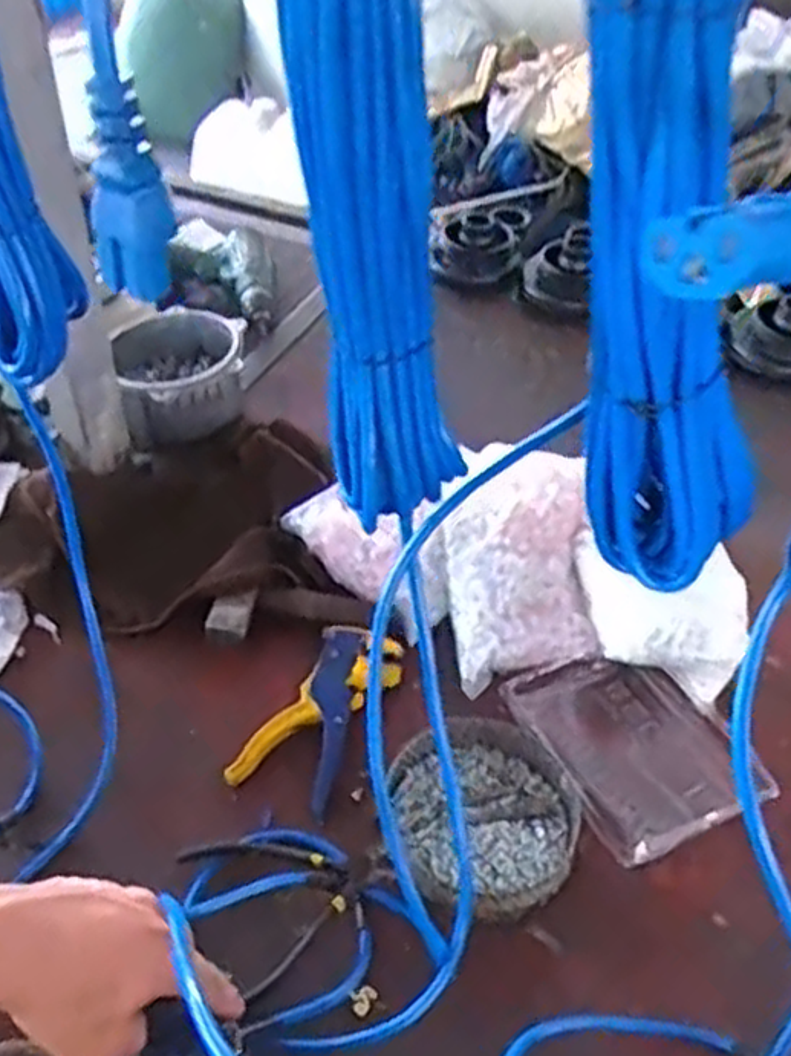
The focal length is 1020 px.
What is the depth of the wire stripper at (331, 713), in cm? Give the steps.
Edge pixels: (331, 626), (239, 786)
Physical size ≈ 14.5 cm
Size in the image = √((331 − 239)² + (786 − 626)²) = 185 px
Distance = focal length × physical size ÷ size in the image = 1020 × 14.5 ÷ 185 = 79.9 cm
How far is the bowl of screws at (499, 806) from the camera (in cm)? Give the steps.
Edge pixels: (482, 717), (483, 921)
Physical size ≈ 14.9 cm
Size in the image = √((483 − 482)² + (921 − 717)²) = 204 px
Distance = focal length × physical size ÷ size in the image = 1020 × 14.9 ÷ 204 = 74.5 cm
